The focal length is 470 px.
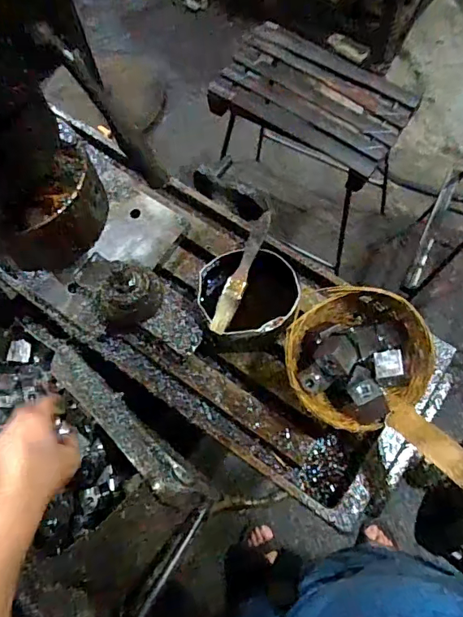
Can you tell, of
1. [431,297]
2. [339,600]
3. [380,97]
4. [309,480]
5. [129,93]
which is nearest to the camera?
[339,600]

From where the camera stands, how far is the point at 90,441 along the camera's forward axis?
623mm

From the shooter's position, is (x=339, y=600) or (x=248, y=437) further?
(x=248, y=437)

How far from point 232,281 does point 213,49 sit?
1570 millimetres

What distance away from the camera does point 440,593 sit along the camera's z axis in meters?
0.34

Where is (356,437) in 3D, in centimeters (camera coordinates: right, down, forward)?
(13.5, 14.0, 51.3)

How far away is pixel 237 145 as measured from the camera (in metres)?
1.63

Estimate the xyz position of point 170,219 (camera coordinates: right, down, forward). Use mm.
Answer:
(-75, -110, 585)

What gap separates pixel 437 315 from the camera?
149.3 centimetres

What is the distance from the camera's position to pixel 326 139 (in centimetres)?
102.2

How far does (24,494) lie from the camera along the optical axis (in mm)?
410

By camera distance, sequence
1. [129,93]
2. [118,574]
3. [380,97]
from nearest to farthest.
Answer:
[118,574] → [380,97] → [129,93]

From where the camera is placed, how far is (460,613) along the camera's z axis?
320mm

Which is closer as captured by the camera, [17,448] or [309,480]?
[17,448]

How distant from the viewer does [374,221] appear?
1510mm

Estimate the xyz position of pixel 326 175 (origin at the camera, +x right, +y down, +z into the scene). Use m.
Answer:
(0.332, -0.466, 1.666)

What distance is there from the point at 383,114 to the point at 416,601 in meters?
0.92

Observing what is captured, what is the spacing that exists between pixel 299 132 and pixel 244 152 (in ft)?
2.06

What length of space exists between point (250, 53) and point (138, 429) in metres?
0.91

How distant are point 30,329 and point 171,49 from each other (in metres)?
1.48

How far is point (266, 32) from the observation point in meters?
1.06

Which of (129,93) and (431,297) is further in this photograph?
(129,93)

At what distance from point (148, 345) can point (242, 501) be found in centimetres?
88.5
